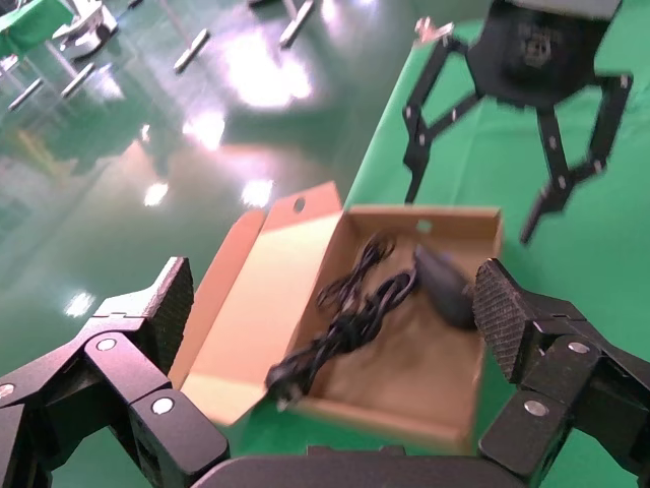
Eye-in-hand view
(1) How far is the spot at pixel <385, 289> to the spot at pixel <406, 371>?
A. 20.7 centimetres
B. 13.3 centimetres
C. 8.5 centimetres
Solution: C.
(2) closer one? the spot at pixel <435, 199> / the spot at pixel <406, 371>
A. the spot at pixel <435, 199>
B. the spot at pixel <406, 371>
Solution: B.
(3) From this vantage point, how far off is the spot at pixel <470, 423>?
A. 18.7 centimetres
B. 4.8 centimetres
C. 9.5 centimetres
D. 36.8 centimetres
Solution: D.
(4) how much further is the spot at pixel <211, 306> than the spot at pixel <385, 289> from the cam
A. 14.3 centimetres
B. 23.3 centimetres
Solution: A.
